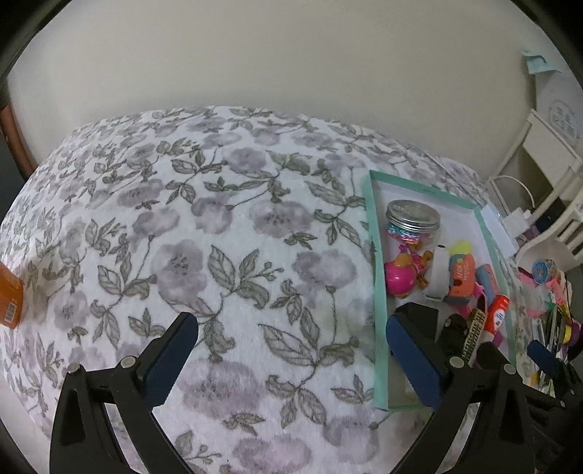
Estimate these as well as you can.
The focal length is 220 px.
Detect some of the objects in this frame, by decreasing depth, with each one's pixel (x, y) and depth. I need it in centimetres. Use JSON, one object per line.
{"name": "teal-rimmed white box", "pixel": [462, 218], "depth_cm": 30.6}
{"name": "glass jar", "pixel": [416, 225], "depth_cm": 22.0}
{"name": "pink toy", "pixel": [402, 274], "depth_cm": 19.8}
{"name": "white plastic object", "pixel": [437, 275], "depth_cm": 19.5}

